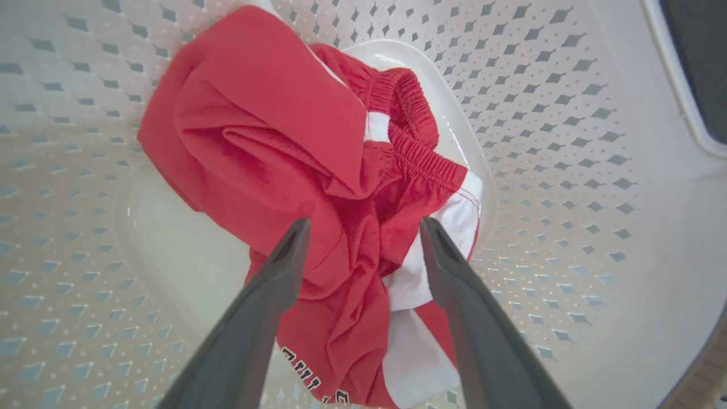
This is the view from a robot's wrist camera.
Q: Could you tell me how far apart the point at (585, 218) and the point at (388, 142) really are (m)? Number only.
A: 0.11
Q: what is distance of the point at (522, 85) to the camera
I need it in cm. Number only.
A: 15
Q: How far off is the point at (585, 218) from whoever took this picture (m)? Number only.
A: 0.14
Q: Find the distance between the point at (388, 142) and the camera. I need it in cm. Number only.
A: 16
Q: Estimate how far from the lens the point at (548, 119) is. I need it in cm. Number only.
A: 15
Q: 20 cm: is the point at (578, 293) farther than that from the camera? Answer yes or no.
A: no
